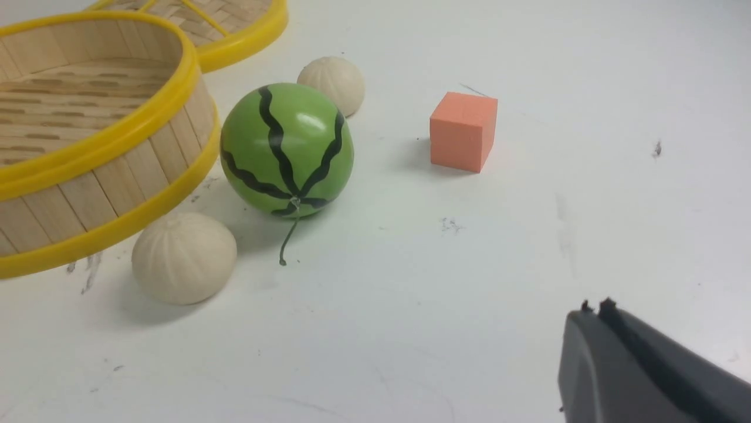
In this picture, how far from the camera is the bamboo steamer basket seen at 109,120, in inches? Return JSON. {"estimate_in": 15}
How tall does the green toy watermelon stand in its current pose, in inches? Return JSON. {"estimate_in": 3}
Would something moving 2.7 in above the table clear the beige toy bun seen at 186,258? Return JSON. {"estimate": true}
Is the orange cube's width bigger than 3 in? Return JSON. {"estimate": false}
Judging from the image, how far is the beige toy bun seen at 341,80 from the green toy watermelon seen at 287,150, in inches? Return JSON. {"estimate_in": 5}
